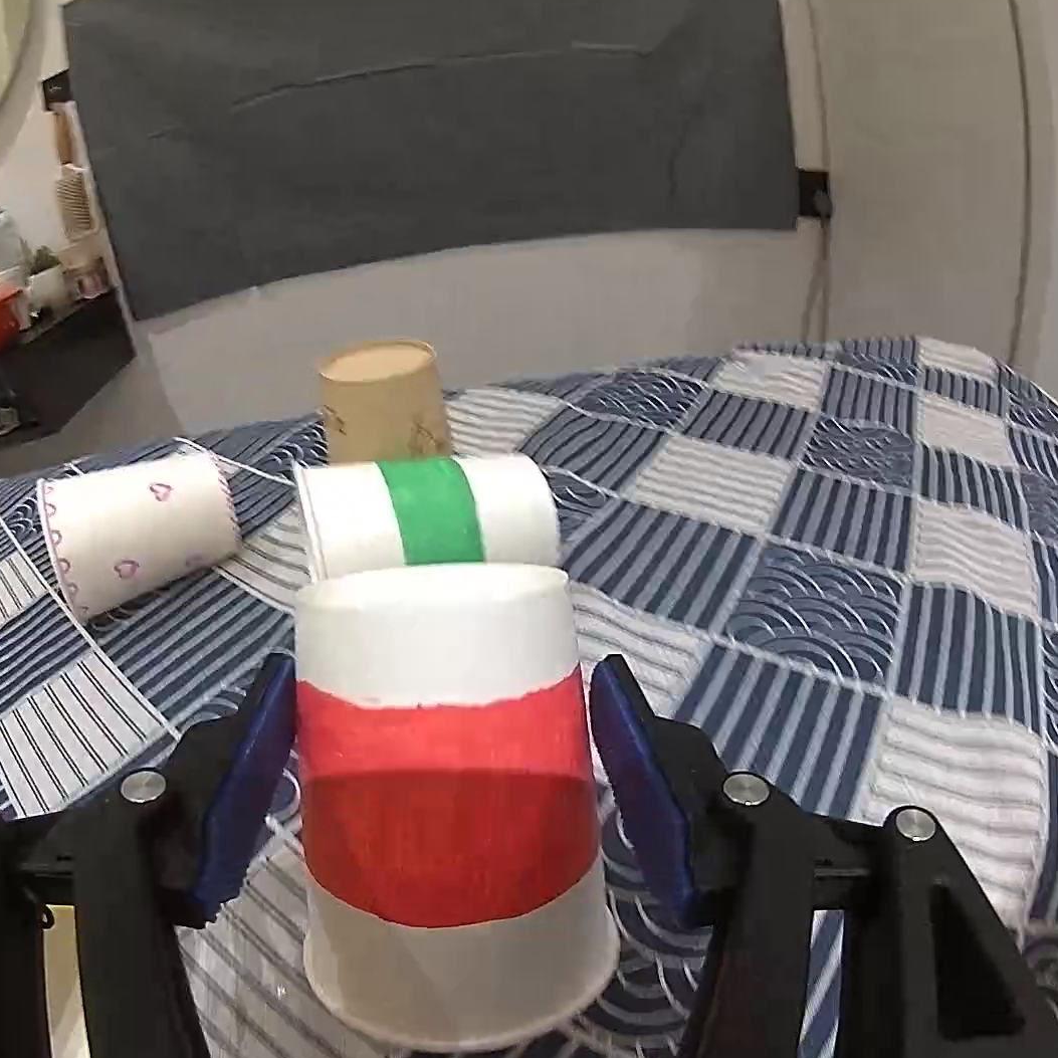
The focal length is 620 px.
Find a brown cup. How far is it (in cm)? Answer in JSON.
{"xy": [379, 391], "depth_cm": 24.6}
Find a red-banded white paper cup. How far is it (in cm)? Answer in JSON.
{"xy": [462, 926], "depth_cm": 8.8}
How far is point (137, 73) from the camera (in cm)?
70.9
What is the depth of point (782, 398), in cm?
36.5
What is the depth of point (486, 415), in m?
0.395
